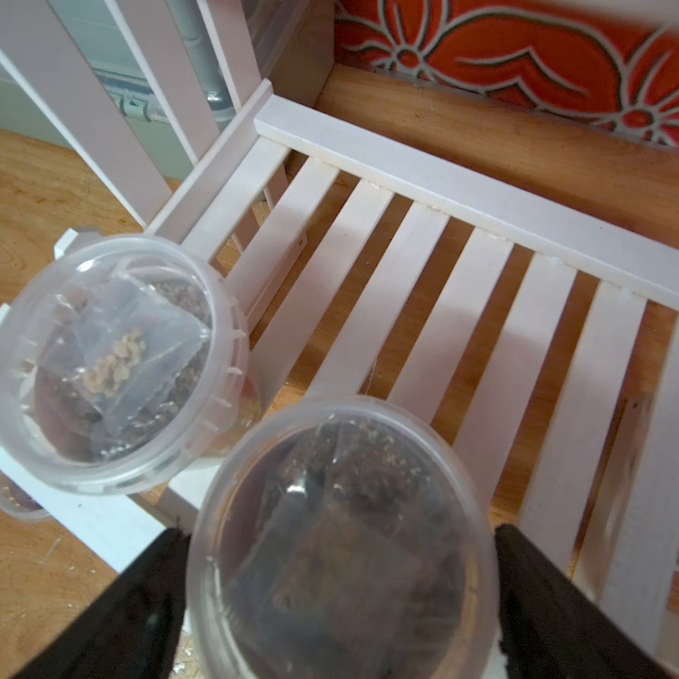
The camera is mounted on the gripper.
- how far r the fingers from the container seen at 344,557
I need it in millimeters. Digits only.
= 10
